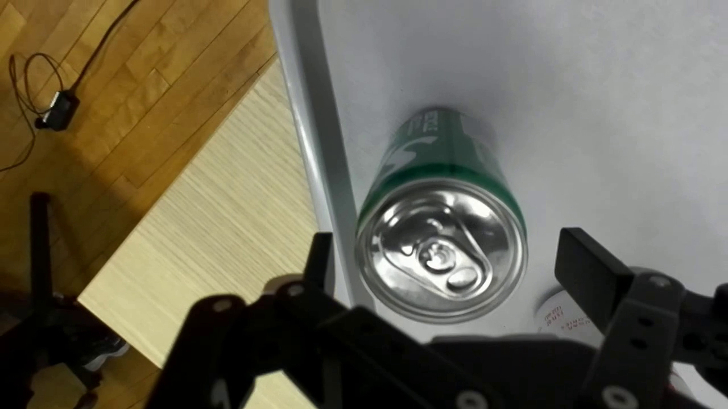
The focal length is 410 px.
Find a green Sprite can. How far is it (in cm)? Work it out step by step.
Position in the image: (441, 251)
Endpoints: (356, 258), (507, 187)
Span in the image = √((507 - 356)² + (258 - 187)²) = 167 px
Physical span ≈ 5.2 cm
Distance from the camera = focal length × physical span / span in the image = 410 × 5.2 / 167 = 12.8 cm
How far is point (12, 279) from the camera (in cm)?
147.5
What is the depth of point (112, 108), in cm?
113.9
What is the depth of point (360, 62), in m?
0.215
